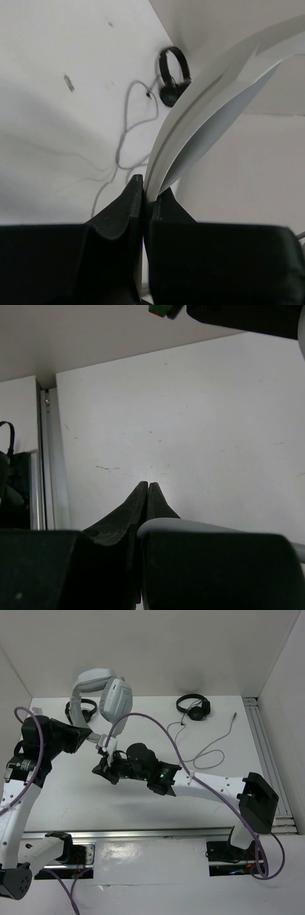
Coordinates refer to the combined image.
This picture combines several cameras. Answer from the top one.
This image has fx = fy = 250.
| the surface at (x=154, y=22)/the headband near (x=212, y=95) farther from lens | surface at (x=154, y=22) |
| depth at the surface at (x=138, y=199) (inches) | 4 |
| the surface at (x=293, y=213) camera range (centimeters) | 77 |
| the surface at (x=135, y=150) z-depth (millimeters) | 654 |
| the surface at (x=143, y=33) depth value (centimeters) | 61 |
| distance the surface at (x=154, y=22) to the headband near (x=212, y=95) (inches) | 25 |
